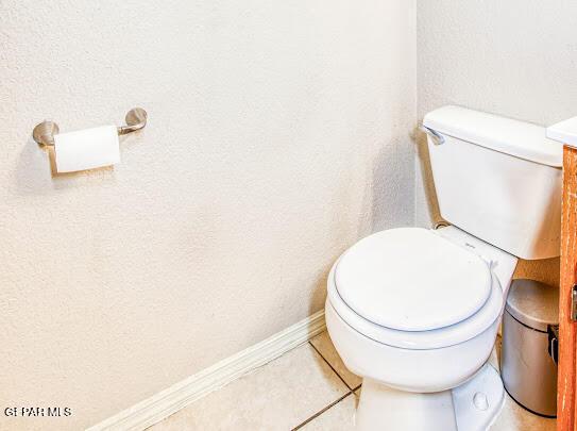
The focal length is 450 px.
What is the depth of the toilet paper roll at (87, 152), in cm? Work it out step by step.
Edges: (54, 155), (119, 143)
Real size ≈ 13.3 cm
Apparent size = sqrt((119 - 54)^2 + (155 - 143)^2) = 66 px
Distance = focal length * real size / apparent size = 450 * 13.3 / 66 = 90.7 cm
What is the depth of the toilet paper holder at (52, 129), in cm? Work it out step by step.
Edges: (32, 136), (147, 117)
Real size ≈ 25.3 cm
Apparent size = sqrt((147 - 32)^2 + (136 - 117)^2) = 117 px
Distance = focal length * real size / apparent size = 450 * 25.3 / 117 = 97.3 cm
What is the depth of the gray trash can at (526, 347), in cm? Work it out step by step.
Edges: (532, 279), (528, 411)
Real size ≈ 35.2 cm
Apparent size = sqrt((532 - 528)^2 + (411 - 279)^2) = 132 px
Distance = focal length * real size / apparent size = 450 * 35.2 / 132 = 120.0 cm
